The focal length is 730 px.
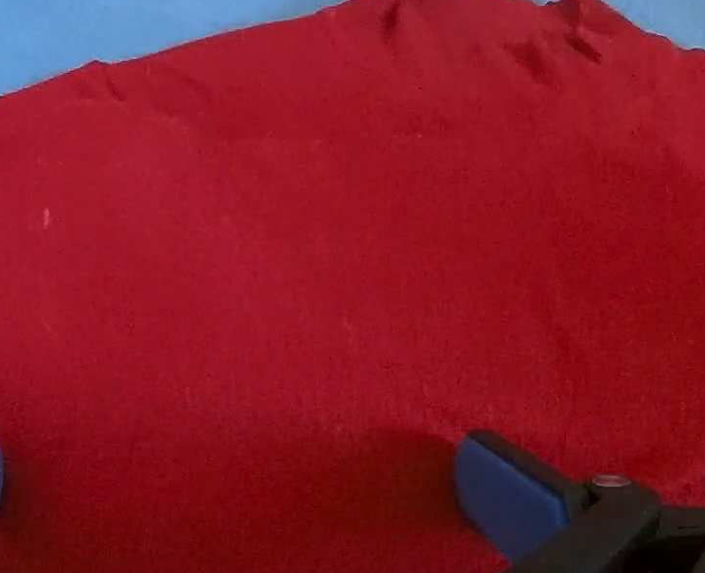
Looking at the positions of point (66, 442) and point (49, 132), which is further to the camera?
point (49, 132)

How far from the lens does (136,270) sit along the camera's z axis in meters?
0.17

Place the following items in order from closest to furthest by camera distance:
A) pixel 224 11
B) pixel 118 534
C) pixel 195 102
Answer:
1. pixel 118 534
2. pixel 195 102
3. pixel 224 11

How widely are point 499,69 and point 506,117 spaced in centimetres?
3.2

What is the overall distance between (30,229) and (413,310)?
0.10 meters

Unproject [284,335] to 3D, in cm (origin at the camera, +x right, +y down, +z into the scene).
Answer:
(-1.6, 1.1, 16.5)

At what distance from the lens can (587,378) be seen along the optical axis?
0.566 feet

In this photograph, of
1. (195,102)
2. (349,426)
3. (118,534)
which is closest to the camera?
(118,534)

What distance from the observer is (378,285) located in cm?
18.0

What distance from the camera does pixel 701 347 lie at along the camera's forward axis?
185 millimetres

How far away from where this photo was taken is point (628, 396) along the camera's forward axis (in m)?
0.17

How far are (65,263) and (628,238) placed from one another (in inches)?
6.25

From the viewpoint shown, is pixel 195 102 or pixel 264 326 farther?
pixel 195 102

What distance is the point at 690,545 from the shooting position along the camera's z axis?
0.09m

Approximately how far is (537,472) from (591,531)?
0.093ft

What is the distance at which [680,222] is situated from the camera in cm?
21.6

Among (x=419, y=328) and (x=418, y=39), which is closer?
(x=419, y=328)

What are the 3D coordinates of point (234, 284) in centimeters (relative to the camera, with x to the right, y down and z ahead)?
(-2.8, -0.1, 17.3)

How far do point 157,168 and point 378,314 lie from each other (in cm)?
7.4

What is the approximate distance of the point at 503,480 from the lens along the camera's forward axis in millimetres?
122

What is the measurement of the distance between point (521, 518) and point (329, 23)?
20.5cm

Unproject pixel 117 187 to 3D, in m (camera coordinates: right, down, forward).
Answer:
(-0.063, -0.027, 0.186)

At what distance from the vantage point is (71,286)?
16.1 centimetres
